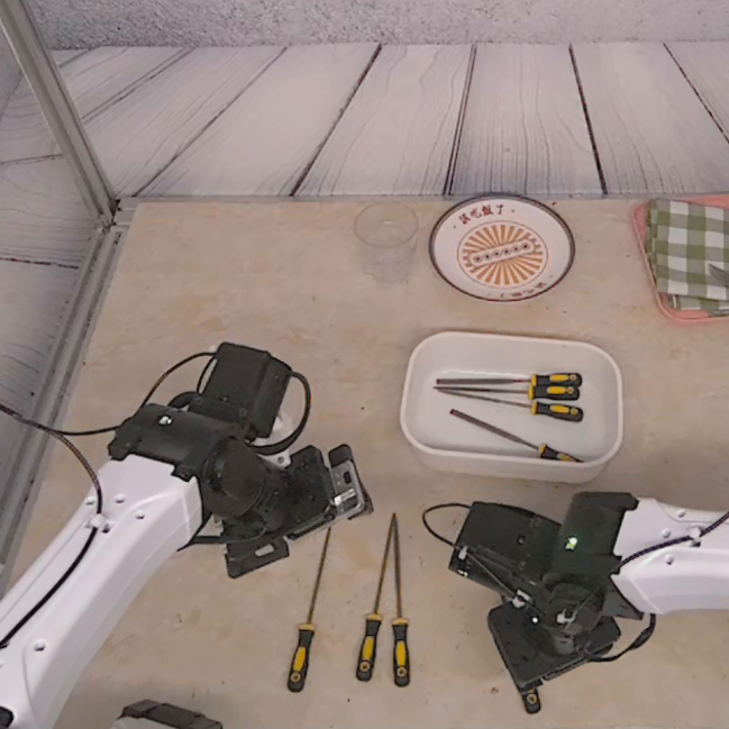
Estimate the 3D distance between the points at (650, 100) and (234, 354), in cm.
70.6
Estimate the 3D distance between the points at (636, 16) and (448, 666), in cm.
77.2
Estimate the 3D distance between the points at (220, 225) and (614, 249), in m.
0.56
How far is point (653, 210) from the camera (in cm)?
119.4
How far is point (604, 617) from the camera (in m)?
0.60
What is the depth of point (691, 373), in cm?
104.8
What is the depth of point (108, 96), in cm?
113.9
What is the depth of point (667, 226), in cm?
117.2
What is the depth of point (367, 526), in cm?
92.3
